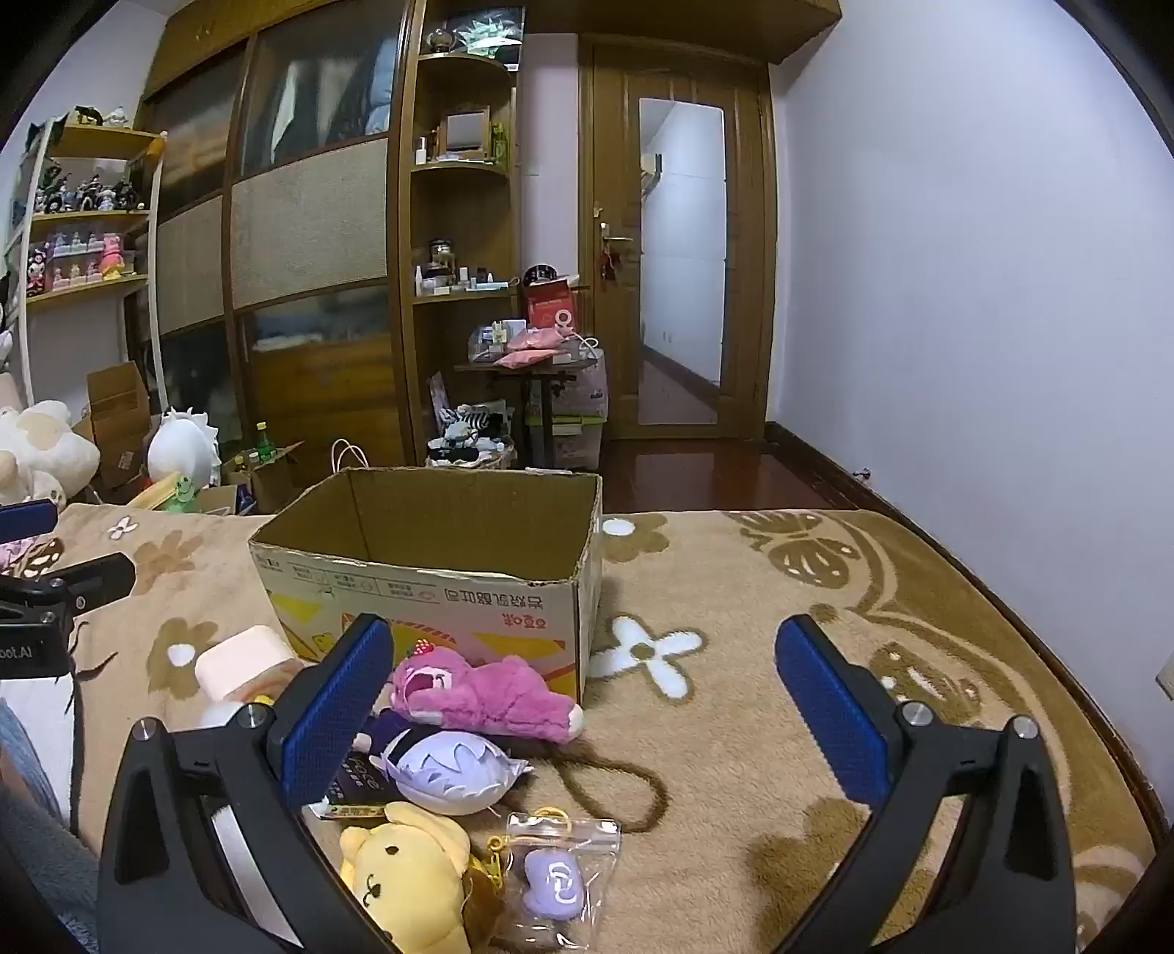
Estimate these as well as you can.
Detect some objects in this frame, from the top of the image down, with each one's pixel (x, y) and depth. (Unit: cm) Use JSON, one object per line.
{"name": "wooden door", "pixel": [678, 214], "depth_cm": 172.0}
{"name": "light pink object", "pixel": [544, 337], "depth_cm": 120.0}
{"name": "light pink object", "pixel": [519, 359], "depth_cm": 116.5}
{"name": "cardboard box", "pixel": [272, 486], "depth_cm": 108.4}
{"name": "cardboard box", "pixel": [221, 500], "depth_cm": 87.7}
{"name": "cardboard box", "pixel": [485, 566], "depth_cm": 40.0}
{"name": "light pink object", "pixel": [254, 661], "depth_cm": 23.2}
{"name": "pink plush toy", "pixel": [433, 685], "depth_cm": 22.4}
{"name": "purple haired plush doll", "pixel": [441, 771], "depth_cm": 17.9}

